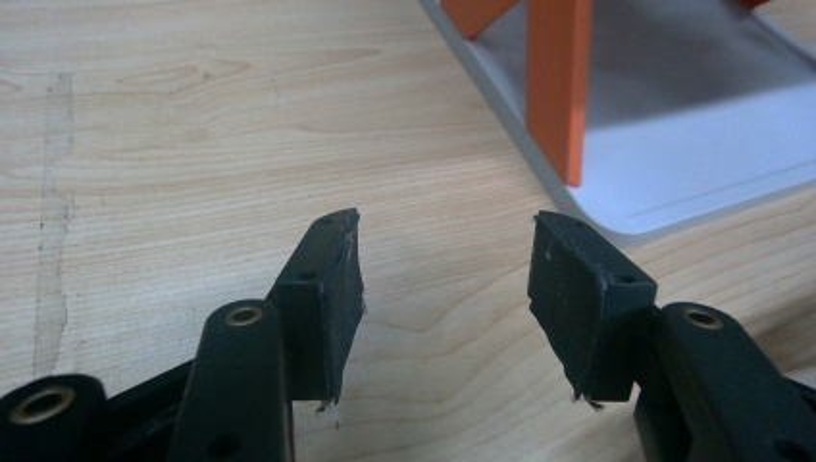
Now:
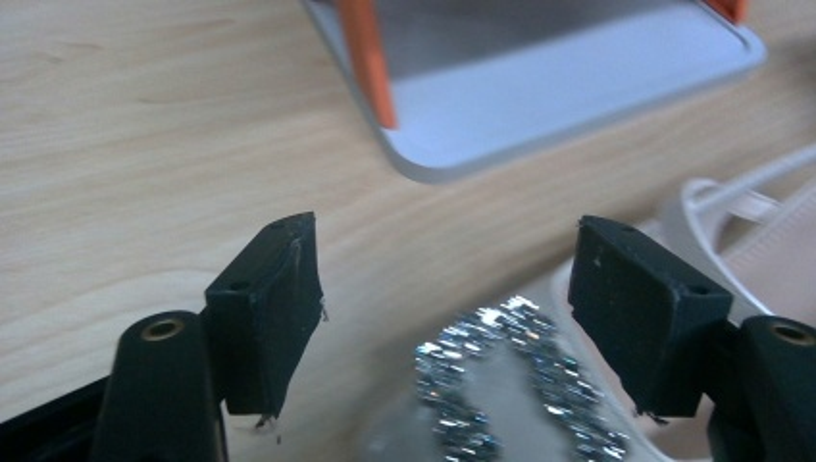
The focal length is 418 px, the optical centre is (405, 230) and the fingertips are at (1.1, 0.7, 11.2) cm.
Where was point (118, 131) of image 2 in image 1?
[279, 159]
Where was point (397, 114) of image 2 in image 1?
[582, 171]
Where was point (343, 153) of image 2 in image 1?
[516, 205]
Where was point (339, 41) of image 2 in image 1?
[503, 85]
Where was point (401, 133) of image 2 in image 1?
[582, 191]
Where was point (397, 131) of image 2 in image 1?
[579, 189]
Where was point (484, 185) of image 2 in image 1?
[662, 253]
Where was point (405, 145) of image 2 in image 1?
[590, 205]
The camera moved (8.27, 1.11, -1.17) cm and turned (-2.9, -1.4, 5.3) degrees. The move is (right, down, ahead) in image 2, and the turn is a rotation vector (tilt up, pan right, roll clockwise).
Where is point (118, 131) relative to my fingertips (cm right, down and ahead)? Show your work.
Match in image 1: (279, 159)
Lens distortion: small
With the camera's turn undone = (279, 159) rotated by (2.9, 1.4, -5.3) degrees = (282, 149)
Shift in x = 282 - 118 = 164 px
Pixels from centre = 282 - 405 = -123 px
Depth = (focal length * move right - pixels from centre * move ahead) / shift = (418 * 8.27 - (-123) * (-1.17)) / 164 = (3456.86 - 143.91) / 164 = 3312.95 / 164 = 20.2 cm
Right of the camera ~ -14.1 cm
Down from the camera ~ -4.8 cm
Offset = (right, down, depth) - fingertips = (-14.1, -4.8, 20.2) - (1.1, 0.7, 11.2) = (-15.2, -5.5, 9.0) cm
If I closed now, would that point be between the fingertips? no
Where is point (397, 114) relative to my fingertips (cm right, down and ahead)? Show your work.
Match in image 1: (582, 171)
Lens distortion: small
With the camera's turn undone = (582, 171) rotated by (2.9, 1.4, -5.3) degrees = (589, 132)
Shift in x = 589 - 397 = 192 px
Pixels from centre = 589 - 405 = 184 px
Depth = (focal length * move right - pixels from centre * move ahead) / shift = (418 * 8.27 - 184 * (-1.17)) / 192 = (3456.86 - (-215.28)) / 192 = 3672.14 / 192 = 19.1 cm
Right of the camera = (x - centre x) * depth / focal length = (397 - 405) * 19.1 / 418 = -0.4 cm
Down from the camera = (y - centre y) * depth / focal length = (114 - 230) * 19.1 / 418 = -5.3 cm
Offset = (right, down, depth) - fingertips = (-0.4, -5.3, 19.1) - (1.1, 0.7, 11.2) = (-1.5, -6.0, 7.9) cm
If I closed now, would that point be between the fingertips? no
